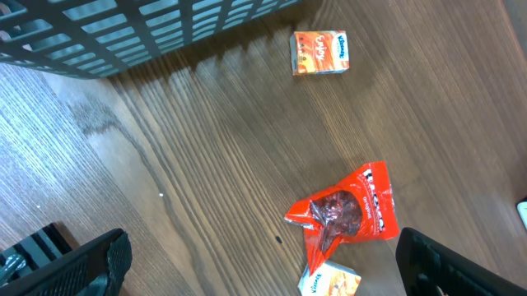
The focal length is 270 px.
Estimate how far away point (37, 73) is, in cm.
30.6
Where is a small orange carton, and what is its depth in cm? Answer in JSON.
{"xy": [319, 48], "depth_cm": 34.7}
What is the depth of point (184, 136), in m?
0.341
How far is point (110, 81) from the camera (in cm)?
32.2
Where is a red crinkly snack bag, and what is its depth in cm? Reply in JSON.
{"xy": [347, 214], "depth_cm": 34.2}
